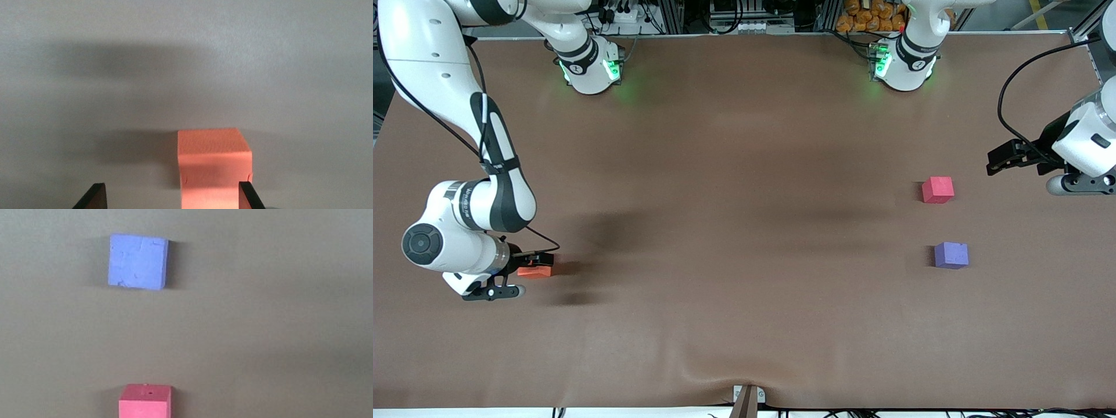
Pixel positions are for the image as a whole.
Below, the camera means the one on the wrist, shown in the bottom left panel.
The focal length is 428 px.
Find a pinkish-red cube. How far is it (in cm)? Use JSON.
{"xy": [144, 414], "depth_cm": 52.7}
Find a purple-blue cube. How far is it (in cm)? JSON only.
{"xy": [140, 261], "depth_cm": 48.5}
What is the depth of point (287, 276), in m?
0.55
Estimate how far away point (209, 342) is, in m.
0.57
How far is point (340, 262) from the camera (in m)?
0.54
